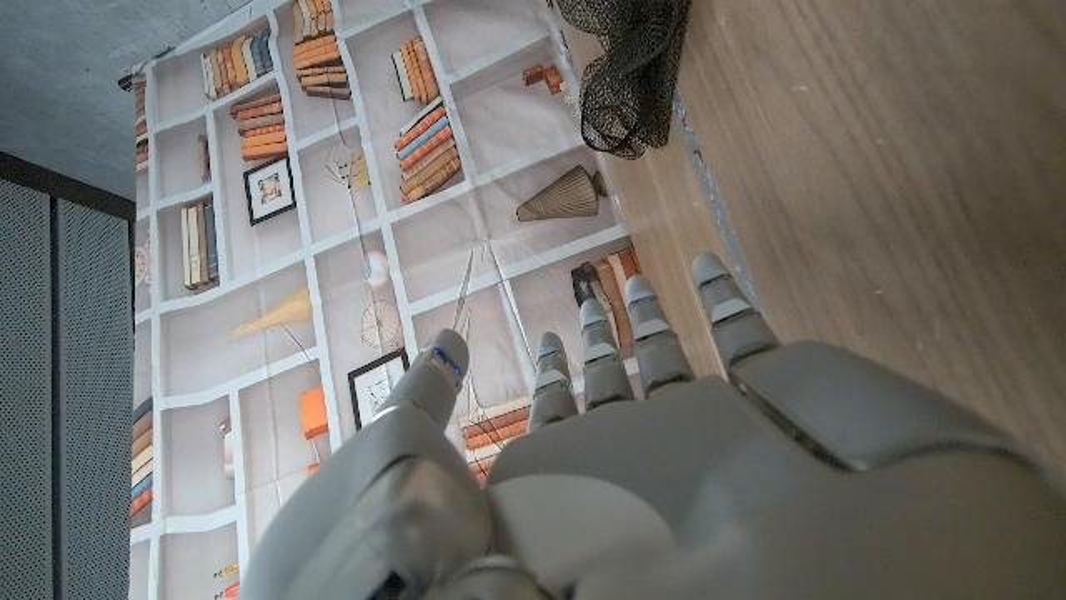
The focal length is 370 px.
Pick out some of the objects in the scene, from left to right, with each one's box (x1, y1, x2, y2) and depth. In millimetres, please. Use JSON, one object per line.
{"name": "bookshelf print backdrop", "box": [130, 0, 630, 598], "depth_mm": 637}
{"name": "black mesh bag", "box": [556, 0, 691, 160], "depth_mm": 285}

